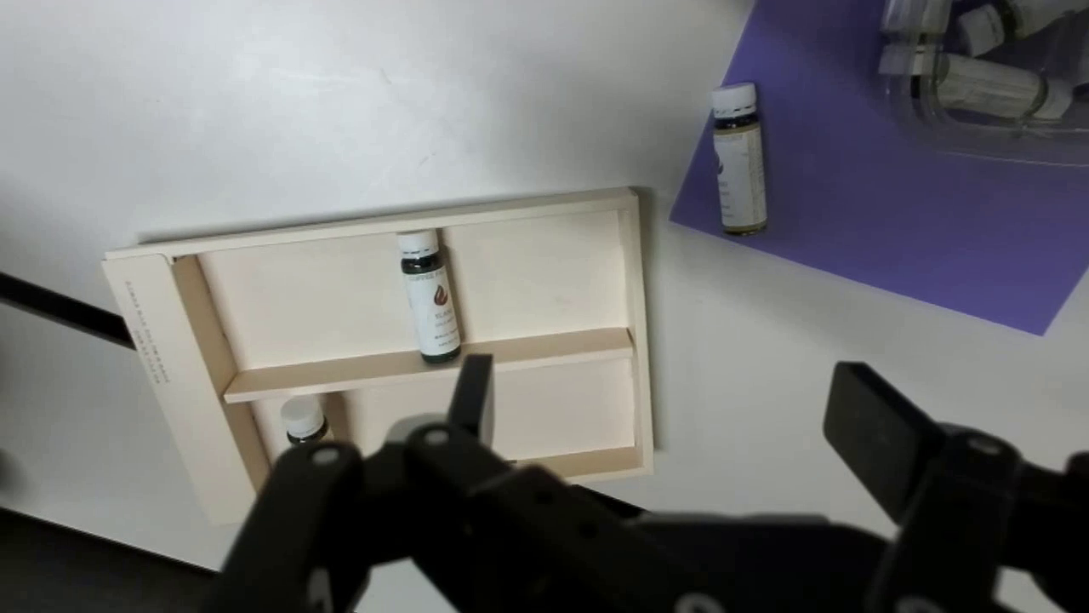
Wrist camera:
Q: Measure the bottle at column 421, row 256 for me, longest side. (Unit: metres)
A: I make the bottle at column 421, row 256 about 0.08 metres.
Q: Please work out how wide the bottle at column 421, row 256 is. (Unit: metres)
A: It measures about 0.02 metres.
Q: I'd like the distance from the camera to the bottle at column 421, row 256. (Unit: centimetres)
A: Maybe 34 centimetres.
